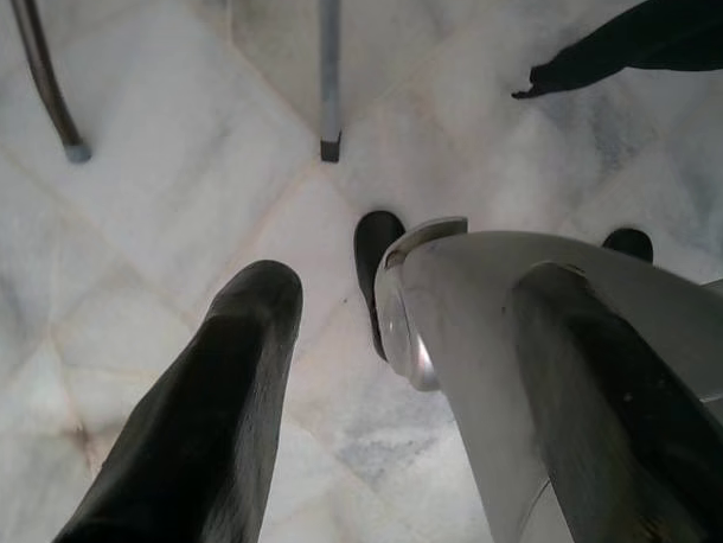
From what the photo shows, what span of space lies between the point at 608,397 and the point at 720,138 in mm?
725

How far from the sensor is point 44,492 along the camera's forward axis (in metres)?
0.654

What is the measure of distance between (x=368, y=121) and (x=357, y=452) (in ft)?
1.439

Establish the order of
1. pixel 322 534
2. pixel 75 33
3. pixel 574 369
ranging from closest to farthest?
pixel 574 369
pixel 75 33
pixel 322 534

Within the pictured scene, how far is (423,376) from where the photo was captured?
309mm

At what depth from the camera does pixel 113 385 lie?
2.080 ft

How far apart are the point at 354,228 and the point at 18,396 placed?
49.9cm

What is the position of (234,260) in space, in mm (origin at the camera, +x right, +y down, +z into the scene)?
(-163, -14, 613)

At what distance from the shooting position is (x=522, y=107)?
23.59 inches

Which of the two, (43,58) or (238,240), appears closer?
(43,58)

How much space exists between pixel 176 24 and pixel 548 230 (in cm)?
53.4

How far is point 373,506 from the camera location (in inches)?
26.03

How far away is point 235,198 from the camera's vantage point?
1.977 feet

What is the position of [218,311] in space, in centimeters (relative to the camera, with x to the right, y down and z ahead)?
(-2.3, 0.6, 7.8)

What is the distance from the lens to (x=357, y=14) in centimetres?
57.8

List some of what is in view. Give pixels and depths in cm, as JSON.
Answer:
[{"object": "floor", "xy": [167, 223], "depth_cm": 60.5}]

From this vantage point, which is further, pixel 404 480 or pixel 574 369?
pixel 404 480

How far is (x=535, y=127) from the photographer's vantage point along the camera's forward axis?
60.3 cm
